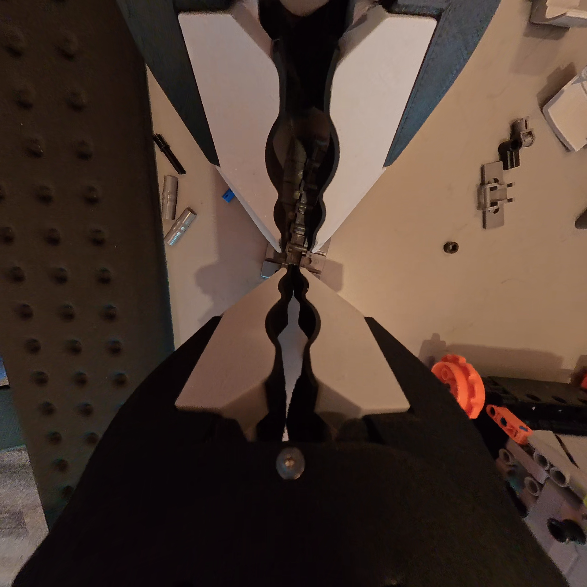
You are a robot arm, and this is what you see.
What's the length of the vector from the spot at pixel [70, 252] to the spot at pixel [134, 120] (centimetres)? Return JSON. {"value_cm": 7.9}
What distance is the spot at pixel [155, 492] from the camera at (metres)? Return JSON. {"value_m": 0.045}
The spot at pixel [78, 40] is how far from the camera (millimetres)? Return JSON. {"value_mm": 115}
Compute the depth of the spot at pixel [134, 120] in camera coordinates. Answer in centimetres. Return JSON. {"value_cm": 13.1}
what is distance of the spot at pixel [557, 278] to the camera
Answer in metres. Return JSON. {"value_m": 0.165}
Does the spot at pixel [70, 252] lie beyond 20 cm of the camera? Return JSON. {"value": false}
